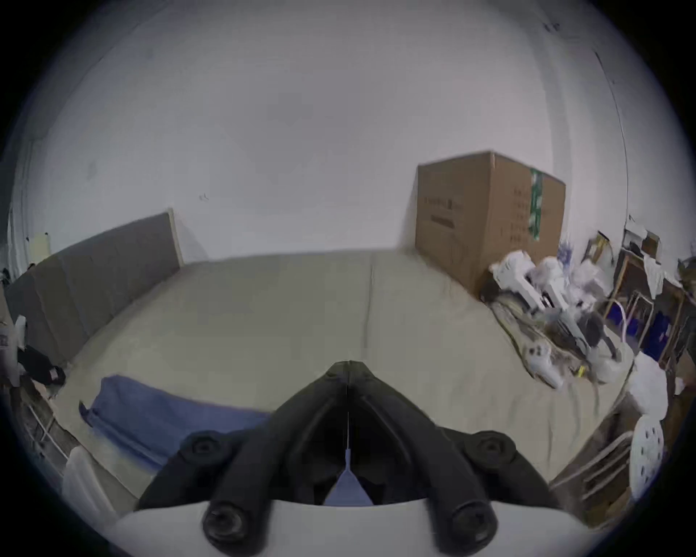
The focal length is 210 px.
How far is point 365,257 from me, looking through this camera? Say it as you would aloud. Answer: one hundred ten centimetres
How far is point 239,214 from me, looking through this camera? Say it as you would aloud. Answer: one hundred three centimetres
How far is point 320,225 from me, looking through this camera? Say it as you would aloud. Answer: one hundred ten centimetres
How far is point 402,125 from me, looking through this camera? Say it as you would aloud. Answer: ninety-one centimetres
How far is point 344,297 from me, looking through this camera? Say it as you would aloud. Answer: sixty-eight centimetres
How far is point 442,138 from me, looking through this camera? Say it as you would aloud. Answer: ninety-four centimetres
